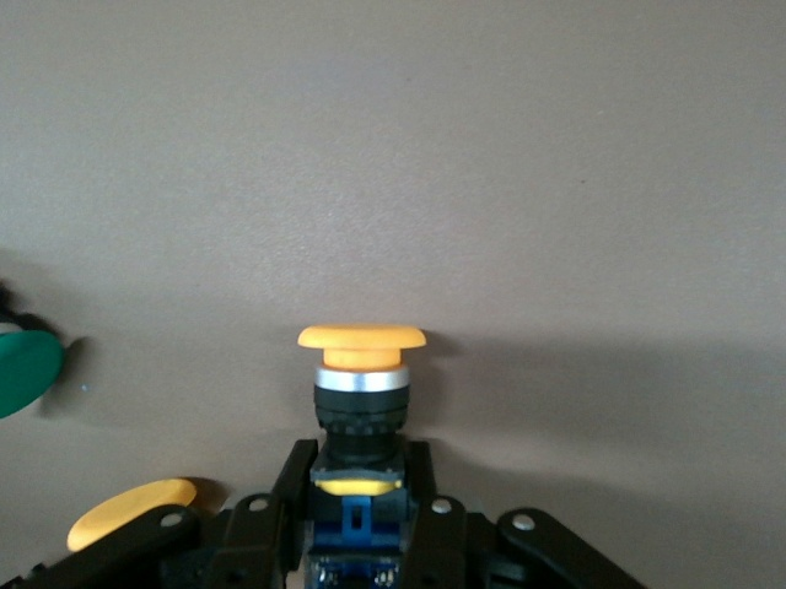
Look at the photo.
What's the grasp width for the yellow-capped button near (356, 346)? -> 1.4 centimeters
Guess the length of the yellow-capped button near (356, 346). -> 3.0 centimeters
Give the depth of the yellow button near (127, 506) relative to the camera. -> 15.9 centimeters
